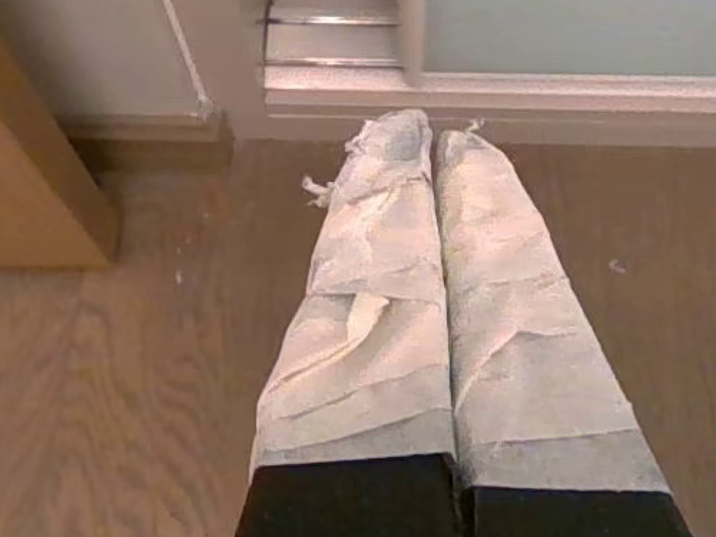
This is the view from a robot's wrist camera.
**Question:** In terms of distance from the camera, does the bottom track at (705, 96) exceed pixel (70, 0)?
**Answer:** Yes

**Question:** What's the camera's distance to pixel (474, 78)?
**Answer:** Measured from the camera, pixel (474, 78) is 0.752 m away.

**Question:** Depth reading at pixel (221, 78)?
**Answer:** Looking through the camera, pixel (221, 78) is about 0.714 m away.

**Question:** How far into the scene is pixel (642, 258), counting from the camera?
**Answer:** The depth of pixel (642, 258) is 0.768 m.

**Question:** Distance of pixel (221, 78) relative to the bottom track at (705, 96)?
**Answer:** Straight-line distance, the bottom track at (705, 96) to pixel (221, 78): 0.387 m.

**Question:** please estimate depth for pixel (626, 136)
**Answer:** Relative to the camera, pixel (626, 136) sits at a depth of 0.795 m.

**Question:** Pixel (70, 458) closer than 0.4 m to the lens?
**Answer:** No

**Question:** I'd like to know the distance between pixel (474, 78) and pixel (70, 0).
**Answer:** distance from pixel (474, 78) to pixel (70, 0) is roughly 0.324 m

